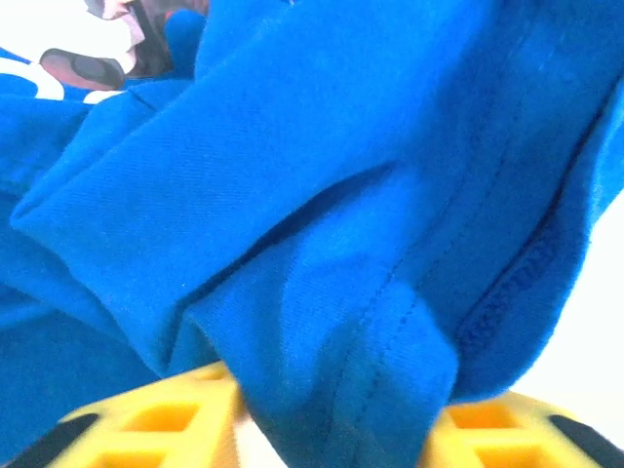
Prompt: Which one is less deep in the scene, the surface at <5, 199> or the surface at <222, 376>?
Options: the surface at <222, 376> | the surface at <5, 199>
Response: the surface at <222, 376>

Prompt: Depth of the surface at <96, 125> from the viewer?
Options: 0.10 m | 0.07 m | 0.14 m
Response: 0.10 m

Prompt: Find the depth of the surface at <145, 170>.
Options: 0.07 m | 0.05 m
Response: 0.07 m

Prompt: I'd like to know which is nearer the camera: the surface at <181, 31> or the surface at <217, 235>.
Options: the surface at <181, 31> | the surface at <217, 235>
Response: the surface at <217, 235>

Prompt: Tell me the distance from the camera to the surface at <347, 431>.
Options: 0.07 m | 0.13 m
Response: 0.07 m

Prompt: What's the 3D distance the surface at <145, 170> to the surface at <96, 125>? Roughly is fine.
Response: 0.04 m.

